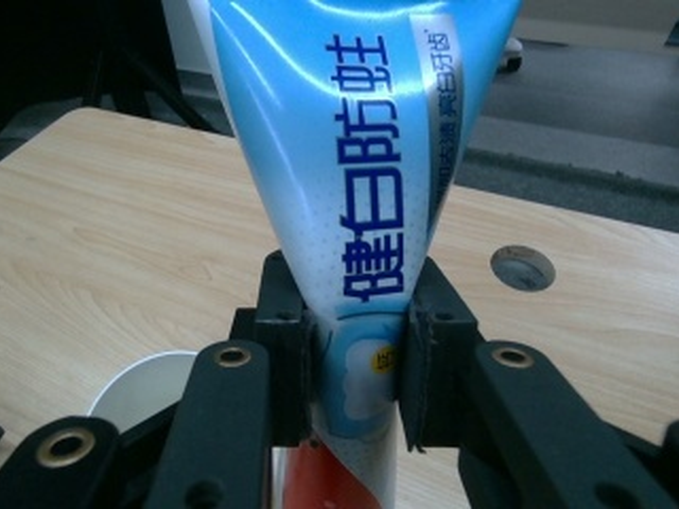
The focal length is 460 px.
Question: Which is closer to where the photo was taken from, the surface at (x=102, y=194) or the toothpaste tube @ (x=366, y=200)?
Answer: toothpaste tube @ (x=366, y=200)

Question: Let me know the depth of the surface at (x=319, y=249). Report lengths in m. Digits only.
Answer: 0.076

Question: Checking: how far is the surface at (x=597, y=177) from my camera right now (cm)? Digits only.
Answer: 143.3

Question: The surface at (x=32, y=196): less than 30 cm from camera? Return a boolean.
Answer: False

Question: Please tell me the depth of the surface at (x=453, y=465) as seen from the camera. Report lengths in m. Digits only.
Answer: 0.281

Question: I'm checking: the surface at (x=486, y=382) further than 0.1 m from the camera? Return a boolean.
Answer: False

